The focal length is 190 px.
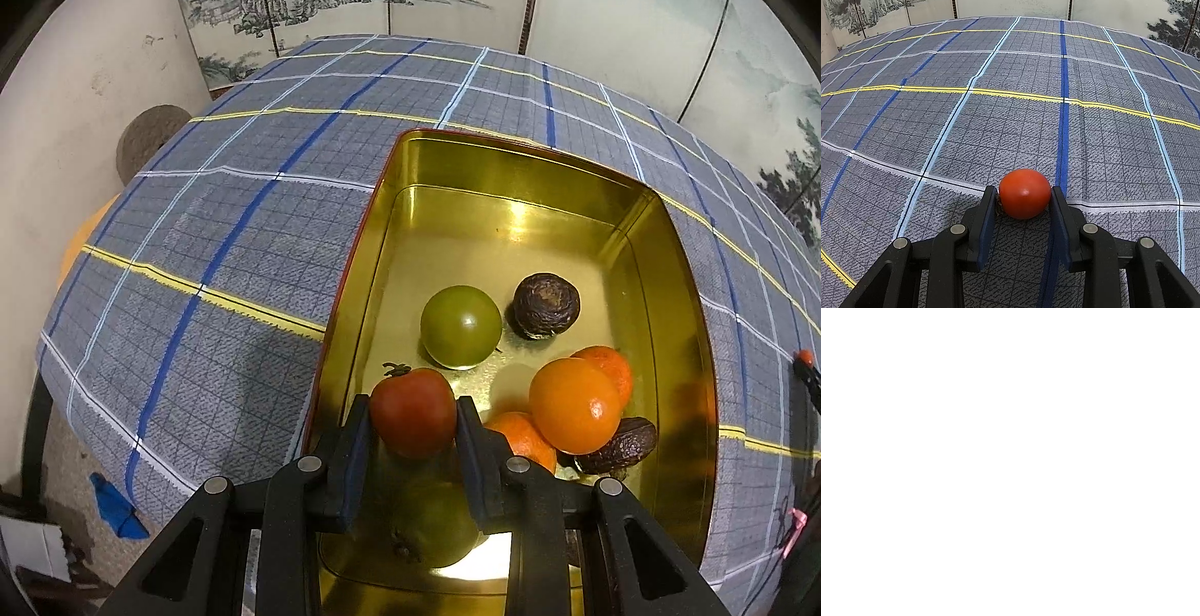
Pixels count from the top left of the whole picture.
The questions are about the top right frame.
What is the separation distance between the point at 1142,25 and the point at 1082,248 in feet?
2.642

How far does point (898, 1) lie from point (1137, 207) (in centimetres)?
140.8

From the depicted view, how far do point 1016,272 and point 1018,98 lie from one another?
155 mm

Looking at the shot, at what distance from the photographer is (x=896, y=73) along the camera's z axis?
0.249 m

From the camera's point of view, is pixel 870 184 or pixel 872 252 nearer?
pixel 872 252

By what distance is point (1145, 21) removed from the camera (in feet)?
1.510

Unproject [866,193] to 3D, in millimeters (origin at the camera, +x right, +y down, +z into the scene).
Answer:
(-125, 36, 131)

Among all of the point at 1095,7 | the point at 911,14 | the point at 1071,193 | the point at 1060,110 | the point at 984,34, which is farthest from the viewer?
the point at 911,14

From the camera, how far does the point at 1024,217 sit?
10.8 centimetres

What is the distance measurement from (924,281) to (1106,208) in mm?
130

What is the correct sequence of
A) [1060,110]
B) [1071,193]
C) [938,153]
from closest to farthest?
[1071,193]
[938,153]
[1060,110]

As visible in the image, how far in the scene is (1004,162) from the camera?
0.145 metres

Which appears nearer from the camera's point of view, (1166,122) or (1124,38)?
(1166,122)

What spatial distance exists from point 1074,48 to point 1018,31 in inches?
4.83

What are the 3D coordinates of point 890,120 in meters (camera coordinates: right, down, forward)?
(-0.134, -0.035, 0.183)

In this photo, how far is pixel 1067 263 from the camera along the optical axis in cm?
6.6

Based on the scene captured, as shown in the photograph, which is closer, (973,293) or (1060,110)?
(973,293)

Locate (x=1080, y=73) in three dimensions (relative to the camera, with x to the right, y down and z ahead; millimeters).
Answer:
(87, -101, 217)

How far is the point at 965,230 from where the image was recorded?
7.8 centimetres

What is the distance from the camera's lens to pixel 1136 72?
0.224 metres

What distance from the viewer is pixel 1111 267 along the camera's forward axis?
52 mm

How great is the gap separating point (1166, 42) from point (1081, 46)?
1.862ft

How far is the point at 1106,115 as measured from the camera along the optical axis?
17.1 cm
